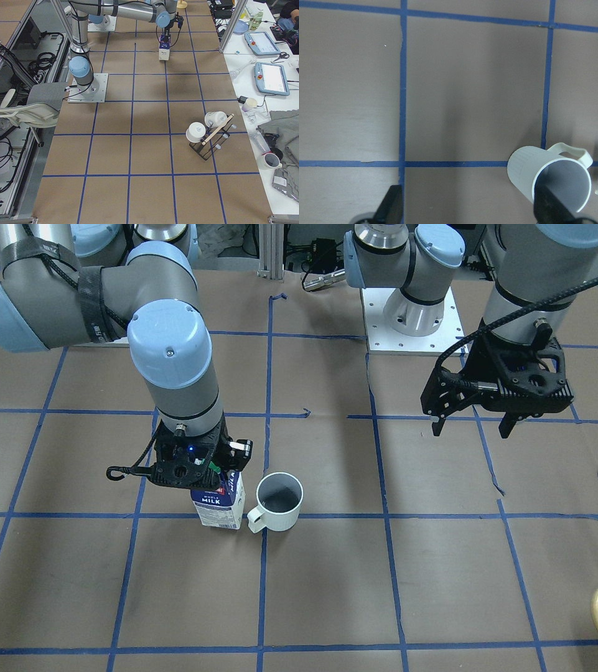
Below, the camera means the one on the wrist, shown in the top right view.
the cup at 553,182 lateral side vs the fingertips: right
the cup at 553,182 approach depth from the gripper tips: 21.5 cm
